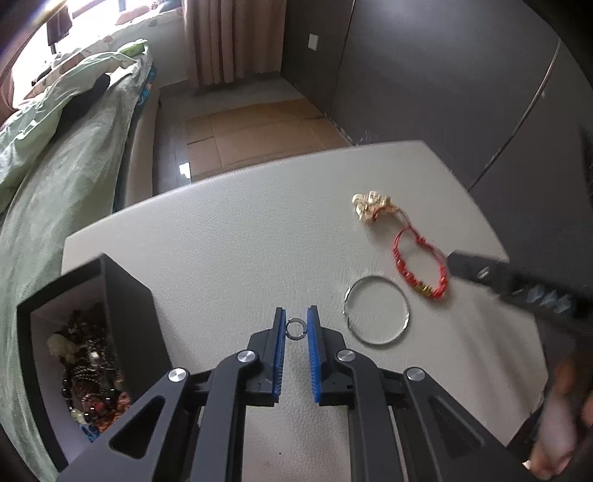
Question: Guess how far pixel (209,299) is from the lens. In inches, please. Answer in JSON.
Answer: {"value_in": 5.5}

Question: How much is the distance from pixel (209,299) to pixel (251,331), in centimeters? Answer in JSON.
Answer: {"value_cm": 3.4}

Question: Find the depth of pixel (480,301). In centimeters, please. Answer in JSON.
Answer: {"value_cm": 15.5}

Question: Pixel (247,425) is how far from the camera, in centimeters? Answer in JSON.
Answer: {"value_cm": 10.6}

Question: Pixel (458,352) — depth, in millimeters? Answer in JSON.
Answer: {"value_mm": 135}

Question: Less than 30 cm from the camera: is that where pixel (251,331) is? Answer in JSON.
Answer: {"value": true}

